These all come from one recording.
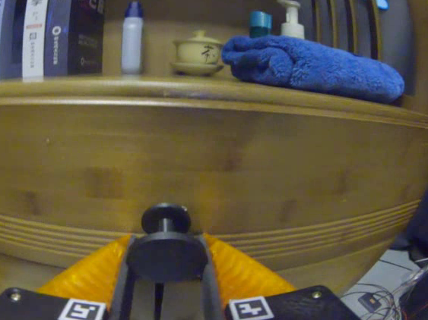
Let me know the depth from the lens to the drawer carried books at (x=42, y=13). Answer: approx. 8.5 inches
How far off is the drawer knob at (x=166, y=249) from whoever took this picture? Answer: approx. 4.1 inches
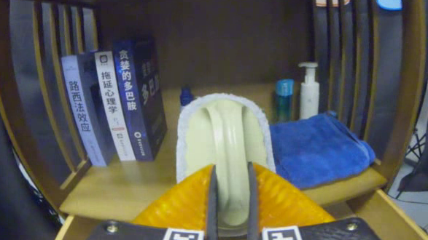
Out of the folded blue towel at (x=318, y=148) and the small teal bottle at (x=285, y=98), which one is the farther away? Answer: the small teal bottle
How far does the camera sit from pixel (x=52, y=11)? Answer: approx. 11.7 inches
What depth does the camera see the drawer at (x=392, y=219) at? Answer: approx. 10.9 inches
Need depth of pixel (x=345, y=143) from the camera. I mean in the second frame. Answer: approx. 14.7 inches
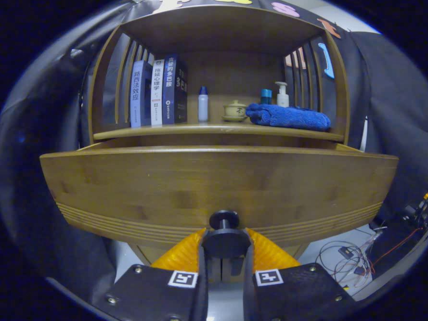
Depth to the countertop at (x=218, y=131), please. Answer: approx. 10.0 inches
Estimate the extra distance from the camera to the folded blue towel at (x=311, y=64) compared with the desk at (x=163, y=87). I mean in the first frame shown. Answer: approx. 2.3 inches
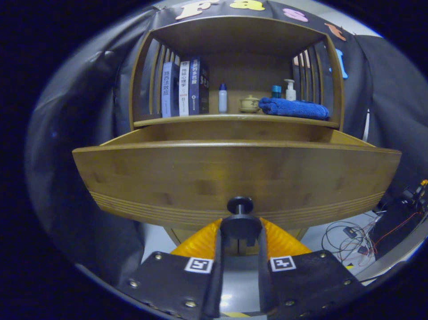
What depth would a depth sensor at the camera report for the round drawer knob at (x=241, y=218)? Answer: approx. 4.3 inches
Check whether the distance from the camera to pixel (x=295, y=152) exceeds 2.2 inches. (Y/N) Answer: Y
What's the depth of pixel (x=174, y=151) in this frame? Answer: approx. 5.1 inches
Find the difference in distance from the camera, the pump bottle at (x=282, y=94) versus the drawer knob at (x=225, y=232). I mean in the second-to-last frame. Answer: approx. 14.6 inches
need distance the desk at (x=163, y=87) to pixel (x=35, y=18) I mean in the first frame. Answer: approx. 11.5 inches
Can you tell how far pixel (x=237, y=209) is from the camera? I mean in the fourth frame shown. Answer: approx. 5.1 inches
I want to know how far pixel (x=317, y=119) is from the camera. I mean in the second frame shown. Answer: approx. 18.2 inches
